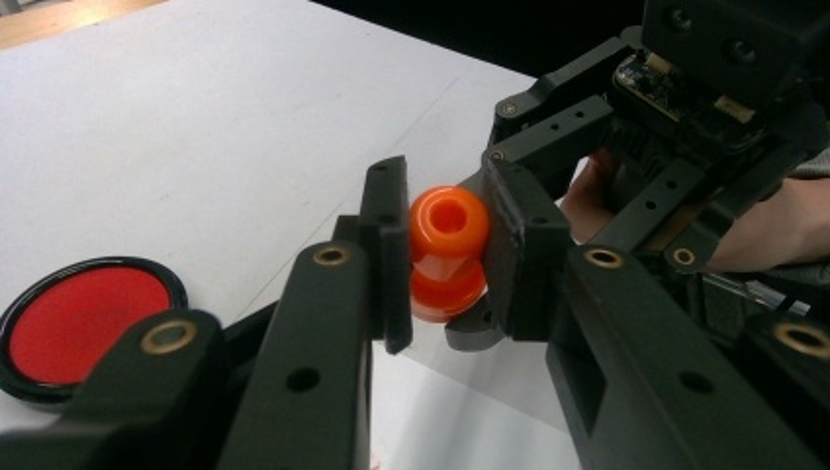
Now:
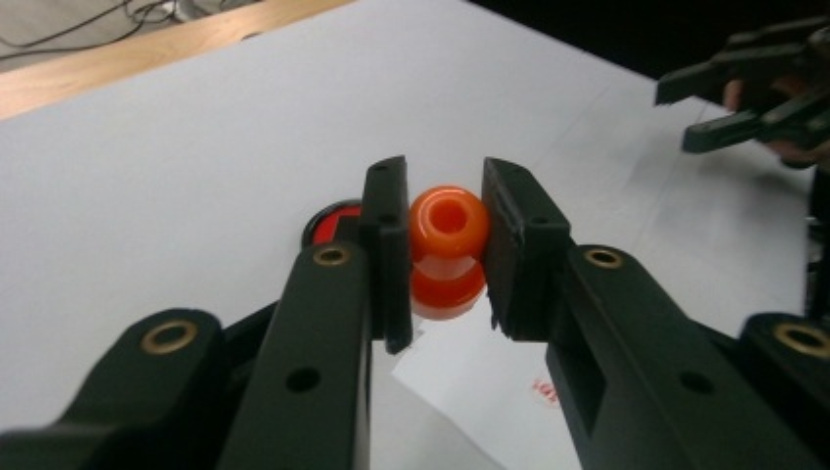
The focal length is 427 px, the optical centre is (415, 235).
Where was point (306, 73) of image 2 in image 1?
[77, 91]
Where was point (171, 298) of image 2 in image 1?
out of view
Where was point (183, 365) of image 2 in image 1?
on the gripper
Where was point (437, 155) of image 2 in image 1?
[242, 177]
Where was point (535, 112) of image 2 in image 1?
[373, 113]
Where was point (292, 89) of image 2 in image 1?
[51, 112]
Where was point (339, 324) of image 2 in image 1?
on the gripper
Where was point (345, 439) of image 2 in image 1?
on the gripper
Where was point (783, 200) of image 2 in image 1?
hidden
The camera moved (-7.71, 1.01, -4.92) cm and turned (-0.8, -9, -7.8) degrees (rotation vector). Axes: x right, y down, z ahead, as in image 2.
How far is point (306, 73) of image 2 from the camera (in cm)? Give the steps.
Match in image 1: (77, 91)
Lens distortion: small
With the camera's turn undone = (77, 91) rotated by (0.8, 9, 7.8) degrees = (193, 63)
Disparity in x = 193 − 306 = -113 px
Pixels from centre = 193 − 415 = -222 px
Depth = (focal length × move right − pixels from centre × move ahead) ÷ disparity = (427 × (-7.71) − (-222) × (-4.92)) ÷ (-113) = (-3292.17 − 1092.24) ÷ (-113) = -4384.41 ÷ (-113) = 38.8 cm
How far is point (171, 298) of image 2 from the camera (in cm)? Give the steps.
Match in image 1: out of view, so can't triangulate
Estimated depth ≈ 22.0 cm
